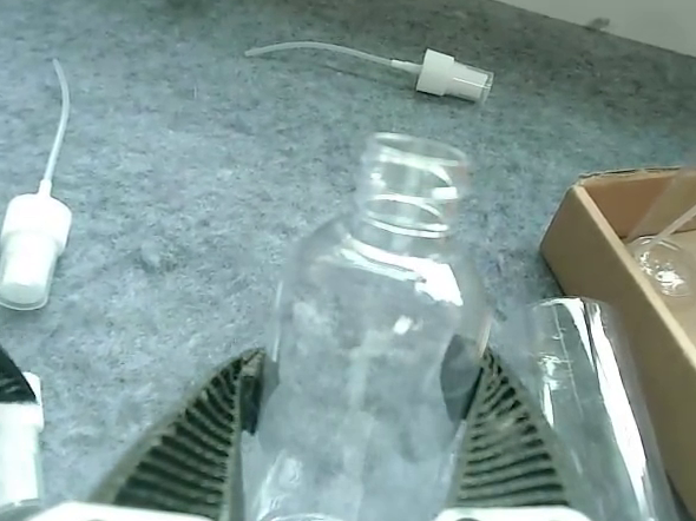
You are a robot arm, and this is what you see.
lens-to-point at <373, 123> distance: 29.4 cm
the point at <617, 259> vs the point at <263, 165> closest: the point at <617, 259>
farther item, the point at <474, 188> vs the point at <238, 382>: the point at <474, 188>
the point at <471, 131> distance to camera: 29.9 cm
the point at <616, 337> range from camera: 17.8 cm
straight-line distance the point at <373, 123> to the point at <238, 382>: 21.5 cm
